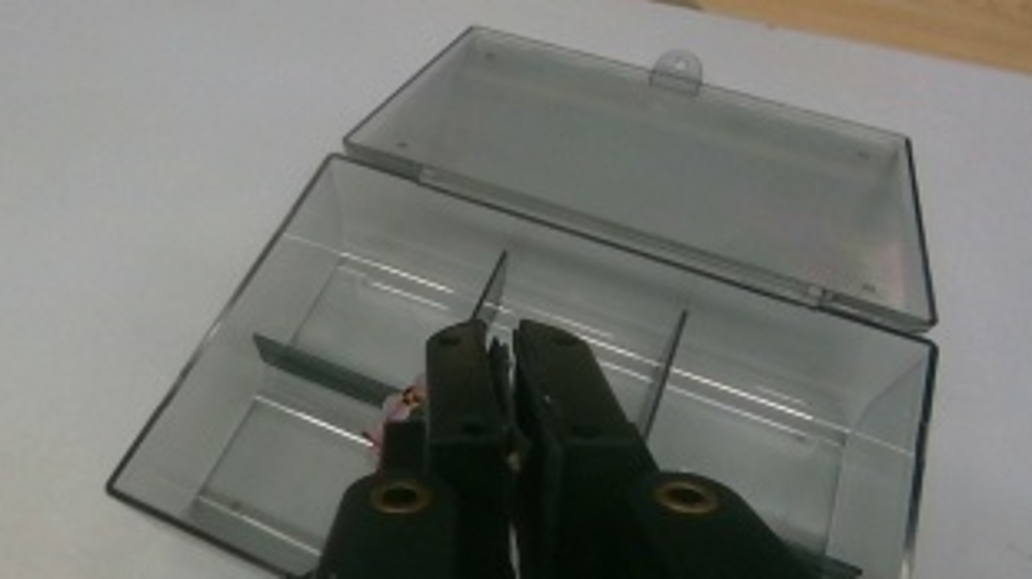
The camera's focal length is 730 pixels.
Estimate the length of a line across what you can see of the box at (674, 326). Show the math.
Physical span: about 18.9 cm
Endpoints: (238, 289), (934, 348)
Span in pixels = sqrt((934 - 238)^2 + (348 - 289)^2) = 698 px
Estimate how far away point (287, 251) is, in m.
0.22
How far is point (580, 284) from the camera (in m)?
0.24
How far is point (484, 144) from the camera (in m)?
0.29
